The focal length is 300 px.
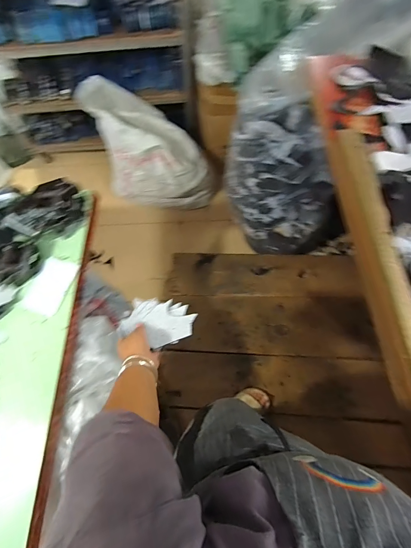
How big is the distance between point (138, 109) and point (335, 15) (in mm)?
960

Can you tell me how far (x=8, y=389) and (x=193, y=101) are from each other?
156.1cm

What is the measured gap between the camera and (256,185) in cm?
124.6

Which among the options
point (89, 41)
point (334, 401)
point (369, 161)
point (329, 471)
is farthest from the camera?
point (89, 41)

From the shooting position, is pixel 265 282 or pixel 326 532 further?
pixel 265 282

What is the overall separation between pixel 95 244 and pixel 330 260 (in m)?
1.25

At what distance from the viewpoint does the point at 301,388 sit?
1.29m

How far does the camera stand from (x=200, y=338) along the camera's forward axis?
140.7 centimetres

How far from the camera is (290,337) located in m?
1.37

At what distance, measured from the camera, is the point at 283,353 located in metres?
1.34

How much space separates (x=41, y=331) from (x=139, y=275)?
97.5cm

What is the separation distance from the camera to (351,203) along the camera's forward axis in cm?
57.6

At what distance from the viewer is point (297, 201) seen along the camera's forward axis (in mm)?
1324

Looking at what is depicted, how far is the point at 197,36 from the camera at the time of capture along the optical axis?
143.7 cm

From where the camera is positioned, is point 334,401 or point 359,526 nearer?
point 359,526

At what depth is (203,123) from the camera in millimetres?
1699

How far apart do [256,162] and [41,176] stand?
1.33m

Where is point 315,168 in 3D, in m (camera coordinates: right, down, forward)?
(0.400, -0.385, 1.127)

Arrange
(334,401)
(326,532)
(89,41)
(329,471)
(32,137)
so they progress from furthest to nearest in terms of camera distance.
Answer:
(32,137)
(89,41)
(334,401)
(329,471)
(326,532)

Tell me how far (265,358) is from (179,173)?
3.284 feet

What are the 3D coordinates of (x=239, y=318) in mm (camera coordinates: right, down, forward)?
(161, 213, 1459)

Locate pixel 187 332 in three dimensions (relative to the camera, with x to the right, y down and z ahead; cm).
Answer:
(-3.7, 11.7, 59.7)

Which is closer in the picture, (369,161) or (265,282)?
(369,161)
